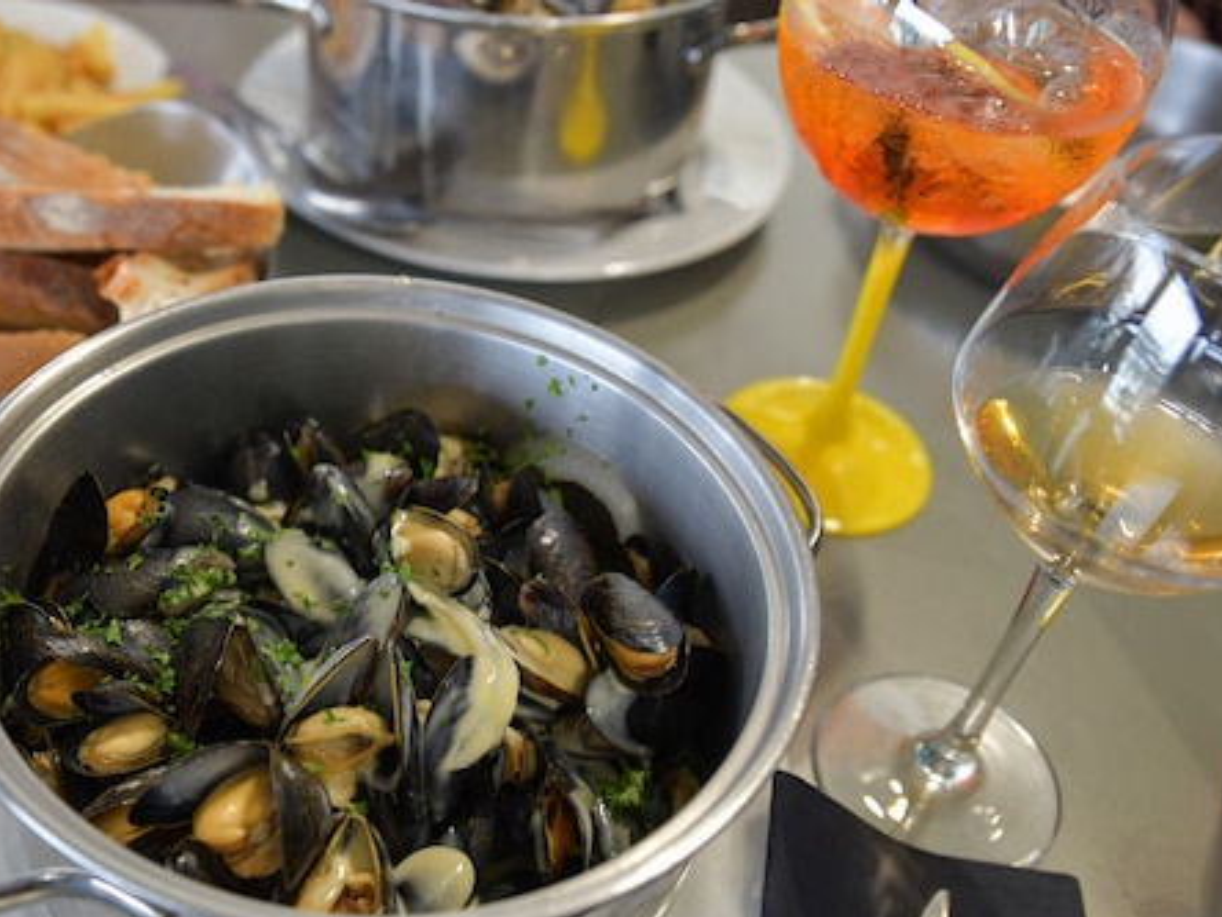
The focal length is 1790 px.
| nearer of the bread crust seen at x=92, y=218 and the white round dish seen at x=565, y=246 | The bread crust. |
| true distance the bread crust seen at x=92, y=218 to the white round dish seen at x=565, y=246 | 0.162 meters. |
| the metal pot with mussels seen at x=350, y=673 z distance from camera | 0.382 meters. |
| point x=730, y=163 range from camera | 0.629 meters. |
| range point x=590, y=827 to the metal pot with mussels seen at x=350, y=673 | 0.060 meters. |
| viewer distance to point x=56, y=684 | 0.394 meters. |
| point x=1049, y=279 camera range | 0.407 meters. |
